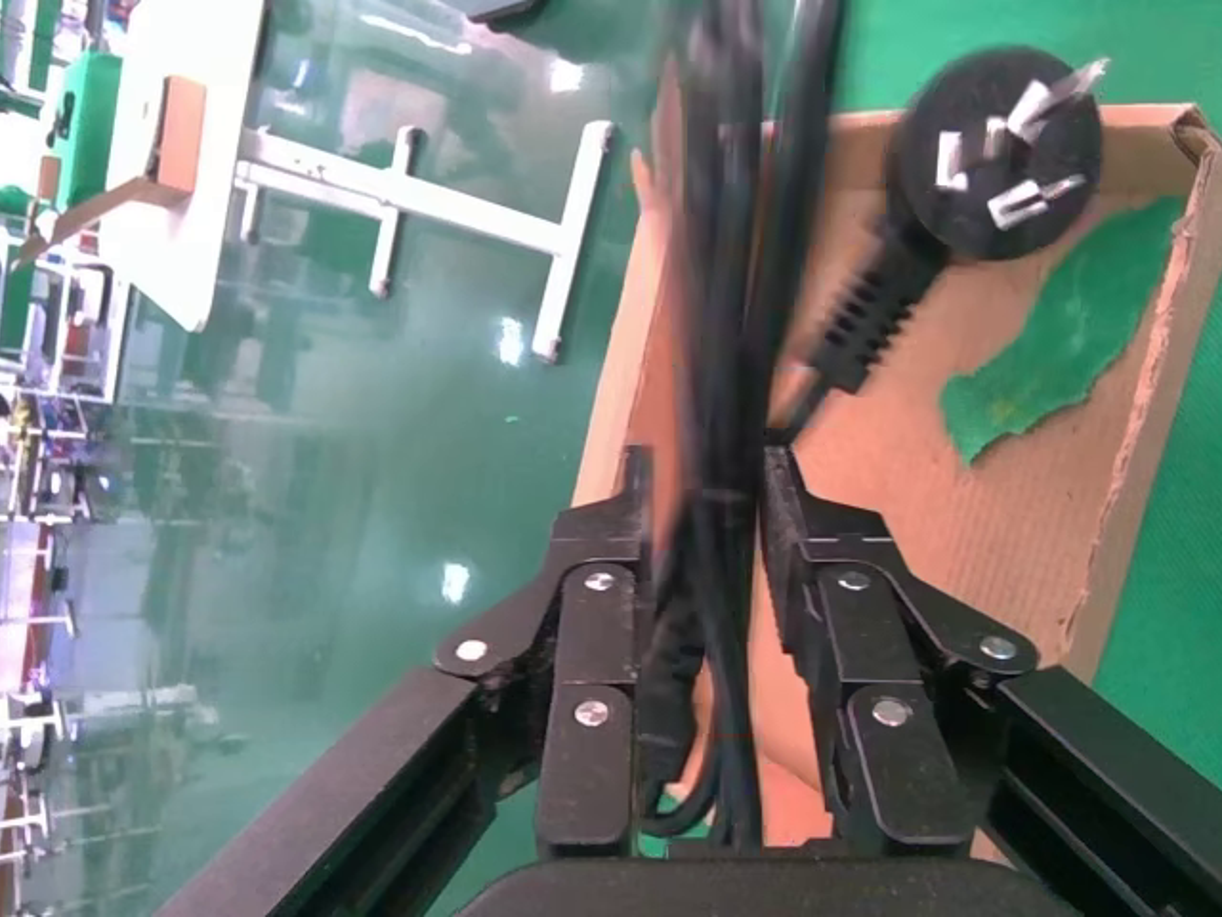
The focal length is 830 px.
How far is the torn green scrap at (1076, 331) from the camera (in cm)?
25.7
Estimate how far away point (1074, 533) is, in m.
0.254
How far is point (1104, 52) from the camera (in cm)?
25.2
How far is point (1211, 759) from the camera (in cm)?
22.8
